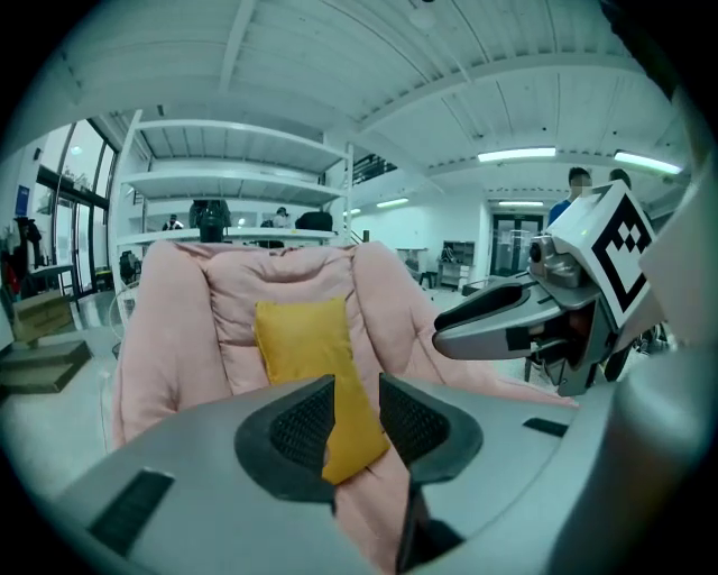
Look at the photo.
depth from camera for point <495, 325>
roughly 3.4 inches
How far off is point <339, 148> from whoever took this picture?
roughly 78.8 inches
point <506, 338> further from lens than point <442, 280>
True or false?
false
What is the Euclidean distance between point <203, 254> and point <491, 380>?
roughly 26.1 inches
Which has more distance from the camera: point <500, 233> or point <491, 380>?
point <500, 233>
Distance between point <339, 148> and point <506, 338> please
roughly 110.8 inches
